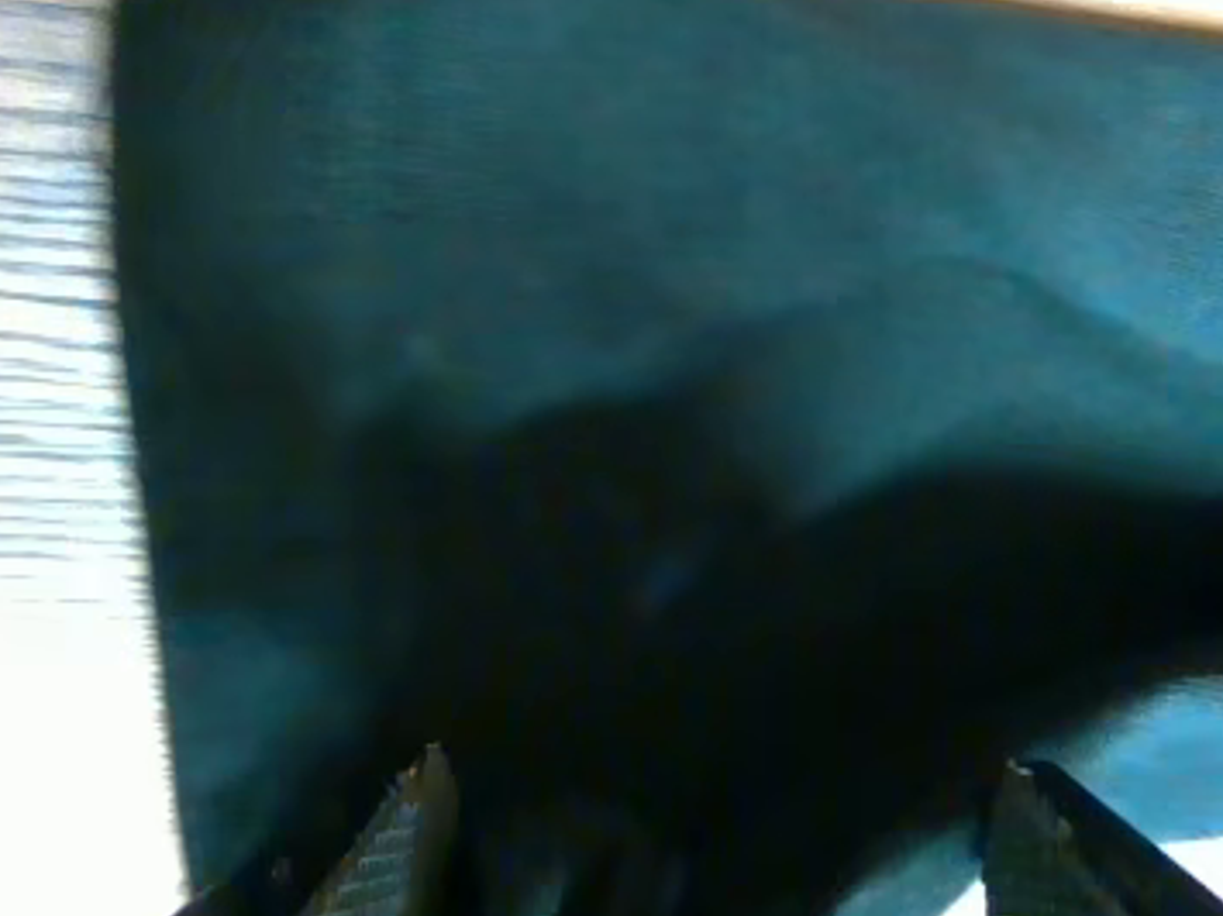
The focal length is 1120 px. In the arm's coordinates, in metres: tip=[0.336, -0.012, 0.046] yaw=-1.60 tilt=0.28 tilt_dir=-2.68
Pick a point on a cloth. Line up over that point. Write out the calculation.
Cloth: pixel (845, 390)
Where the gripper would land: (667, 412)
Offset right in the picture ≈ 0.022 m
Offset up in the picture ≈ 0.002 m
Picture right, in the arm's axes = (cos(yaw), sin(yaw)) = (cos(-1.60), sin(-1.60)) = (-0.029, -1.000)
Picture up, in the arm's axes = (-sin(yaw), cos(yaw)) = (1.000, -0.029)
Move = offset right * picture right + offset up * picture up = 0.022 * (-0.029, -1.000) + 0.002 * (1.000, -0.029) = (0.001, -0.022) m
Target = tip + move = (0.336, -0.012) + (0.001, -0.022) = (0.337, -0.034) m
Length of the move = sqrt(0.001^2 + (-0.022)^2) = 0.022 m
Lined up before moving (within 0.02 m)? 0.022 >= 0.02, so no
